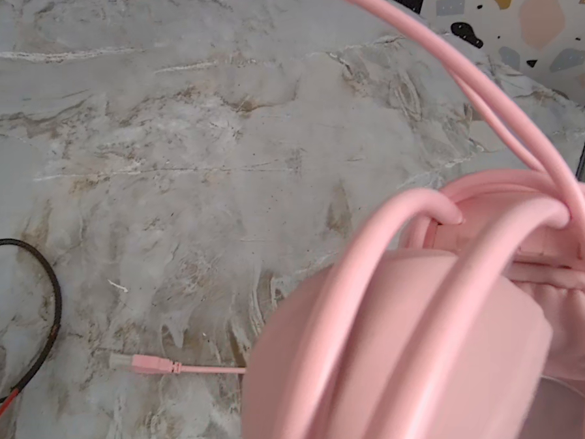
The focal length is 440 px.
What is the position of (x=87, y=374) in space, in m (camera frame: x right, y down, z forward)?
(-0.147, 0.104, 0.298)

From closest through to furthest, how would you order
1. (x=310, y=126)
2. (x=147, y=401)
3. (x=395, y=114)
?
(x=147, y=401) < (x=310, y=126) < (x=395, y=114)

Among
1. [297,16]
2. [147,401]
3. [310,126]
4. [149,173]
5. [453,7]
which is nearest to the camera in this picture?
[147,401]

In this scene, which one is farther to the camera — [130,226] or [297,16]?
[297,16]

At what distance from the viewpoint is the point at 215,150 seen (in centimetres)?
41.9

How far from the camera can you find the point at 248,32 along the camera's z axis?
1.679 feet

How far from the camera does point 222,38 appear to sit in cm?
49.8

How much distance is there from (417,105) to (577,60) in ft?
0.820

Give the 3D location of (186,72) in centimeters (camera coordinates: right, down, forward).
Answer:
(-11.1, -14.0, 46.2)

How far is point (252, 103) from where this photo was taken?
459 mm

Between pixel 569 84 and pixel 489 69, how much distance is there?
0.128 metres

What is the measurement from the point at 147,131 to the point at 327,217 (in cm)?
18.5

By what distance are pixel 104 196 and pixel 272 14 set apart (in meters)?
0.295

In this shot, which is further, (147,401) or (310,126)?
(310,126)

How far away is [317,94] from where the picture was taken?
0.484m

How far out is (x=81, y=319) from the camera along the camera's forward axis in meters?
0.316

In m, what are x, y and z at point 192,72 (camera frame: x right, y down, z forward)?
(-0.106, -0.140, 0.464)

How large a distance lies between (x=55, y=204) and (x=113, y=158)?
63mm

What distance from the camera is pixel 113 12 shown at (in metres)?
0.484

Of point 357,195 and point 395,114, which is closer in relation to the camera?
point 357,195

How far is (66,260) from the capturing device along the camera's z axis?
0.336 meters

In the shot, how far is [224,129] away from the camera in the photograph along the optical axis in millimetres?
434

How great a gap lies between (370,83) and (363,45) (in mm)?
57
